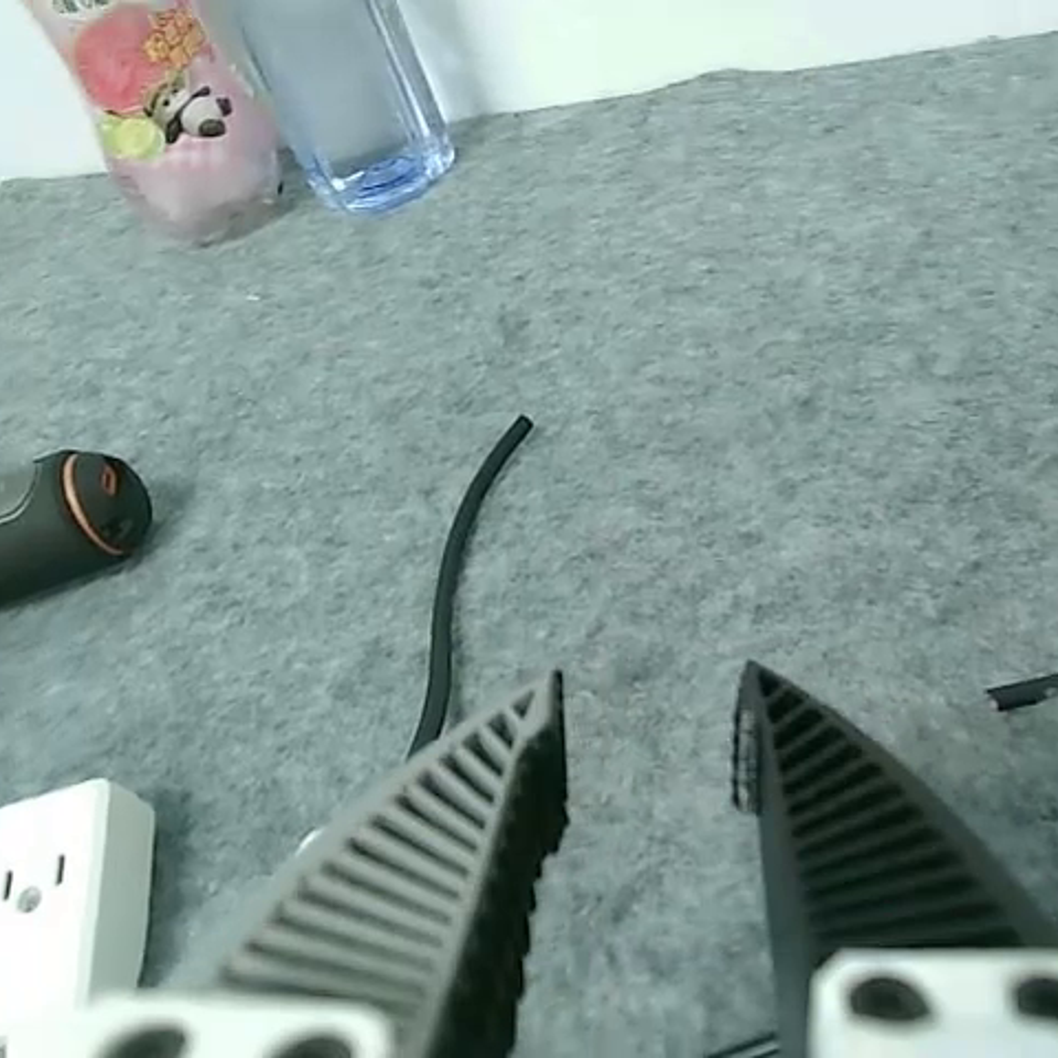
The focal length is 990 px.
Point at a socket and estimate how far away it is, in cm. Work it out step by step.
Location: (54, 904)
Edges: (49, 1010), (66, 788)
Span in pixels = √((66 - 49)² + (1010 - 788)²) = 223 px
True span ≈ 4.6 cm
Distance = focal length · true span / span in pixels = 990 · 4.6 / 223 = 20.4 cm
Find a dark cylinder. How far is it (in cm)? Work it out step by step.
Location: (40, 532)
Edges: (25, 465), (65, 584)
Span in pixels = √((65 - 25)² + (584 - 465)²) = 126 px
True span ≈ 3.6 cm
Distance = focal length · true span / span in pixels = 990 · 3.6 / 126 = 28.3 cm
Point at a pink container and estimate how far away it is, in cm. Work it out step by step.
Location: (173, 100)
Edges: (96, 130), (245, 54)
Span in pixels = √((245 - 96)² + (130 - 54)²) = 167 px
True span ≈ 6.4 cm
Distance = focal length · true span / span in pixels = 990 · 6.4 / 167 = 37.9 cm
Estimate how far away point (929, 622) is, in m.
0.226
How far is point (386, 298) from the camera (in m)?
0.366
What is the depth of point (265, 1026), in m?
0.071
